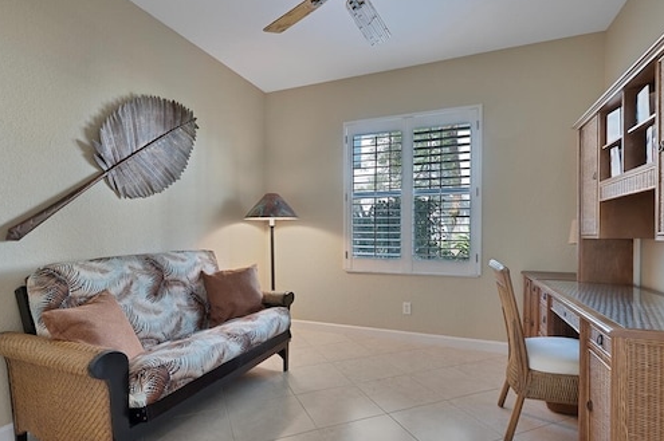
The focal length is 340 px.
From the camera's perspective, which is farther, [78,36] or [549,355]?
[78,36]

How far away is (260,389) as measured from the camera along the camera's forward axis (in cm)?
242

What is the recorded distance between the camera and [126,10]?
2.51m

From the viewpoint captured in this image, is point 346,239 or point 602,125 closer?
point 602,125

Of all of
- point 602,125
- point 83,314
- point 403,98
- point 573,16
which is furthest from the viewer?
point 403,98

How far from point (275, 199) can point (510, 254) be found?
2309 millimetres

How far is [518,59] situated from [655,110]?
1.91 meters

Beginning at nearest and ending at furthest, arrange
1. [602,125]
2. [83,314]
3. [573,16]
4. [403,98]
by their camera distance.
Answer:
[83,314] < [602,125] < [573,16] < [403,98]

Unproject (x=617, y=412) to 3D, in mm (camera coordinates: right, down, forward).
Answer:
(1054, 711, 1252)

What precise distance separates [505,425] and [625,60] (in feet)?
8.71

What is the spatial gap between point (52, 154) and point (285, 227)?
239cm

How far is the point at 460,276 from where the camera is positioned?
330 cm

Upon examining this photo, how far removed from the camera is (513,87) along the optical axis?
3171 millimetres

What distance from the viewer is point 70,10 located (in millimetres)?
2147

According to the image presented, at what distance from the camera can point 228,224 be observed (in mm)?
3551

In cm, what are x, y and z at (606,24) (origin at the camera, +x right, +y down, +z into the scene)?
(220, -156, 283)

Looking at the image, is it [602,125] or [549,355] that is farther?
[602,125]

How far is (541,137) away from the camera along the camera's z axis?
3071 mm

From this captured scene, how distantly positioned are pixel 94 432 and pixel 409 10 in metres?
3.20

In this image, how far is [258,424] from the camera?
1.97m

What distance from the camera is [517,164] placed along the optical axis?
313cm

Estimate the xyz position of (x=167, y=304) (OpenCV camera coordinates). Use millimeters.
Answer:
(-1167, 599, 2357)

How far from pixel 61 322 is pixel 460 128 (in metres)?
3.36
